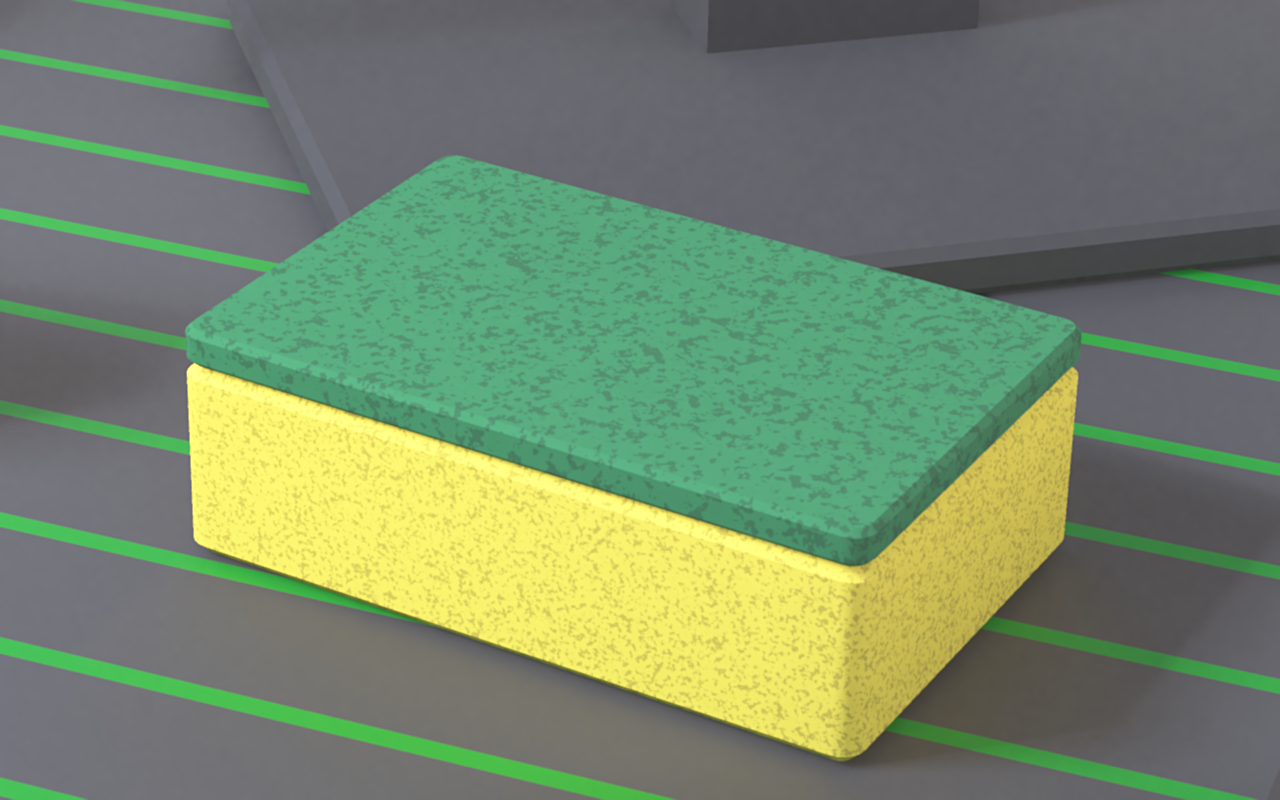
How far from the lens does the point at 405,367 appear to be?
53.2 cm

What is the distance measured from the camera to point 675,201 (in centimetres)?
64.8

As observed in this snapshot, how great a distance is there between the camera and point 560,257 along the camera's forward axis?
0.565m

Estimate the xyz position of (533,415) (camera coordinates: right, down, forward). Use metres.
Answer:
(-0.015, 0.002, 0.521)

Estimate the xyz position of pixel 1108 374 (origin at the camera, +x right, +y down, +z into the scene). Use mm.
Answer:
(78, -4, 617)

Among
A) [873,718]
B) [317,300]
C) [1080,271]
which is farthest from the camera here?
[1080,271]

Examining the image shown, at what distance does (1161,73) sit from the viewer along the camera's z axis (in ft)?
2.304

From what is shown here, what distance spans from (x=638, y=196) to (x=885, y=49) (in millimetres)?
82

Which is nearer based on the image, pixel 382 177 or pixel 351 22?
pixel 382 177

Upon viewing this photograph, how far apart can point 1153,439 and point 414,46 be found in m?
0.182

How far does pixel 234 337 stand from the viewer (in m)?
0.539

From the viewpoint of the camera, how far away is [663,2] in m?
0.728

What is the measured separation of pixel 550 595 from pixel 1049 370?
80 mm

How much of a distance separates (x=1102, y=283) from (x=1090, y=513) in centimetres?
8.0

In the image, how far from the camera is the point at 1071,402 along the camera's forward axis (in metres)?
0.552

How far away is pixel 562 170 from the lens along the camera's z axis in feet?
2.160

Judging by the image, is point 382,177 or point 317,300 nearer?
point 317,300
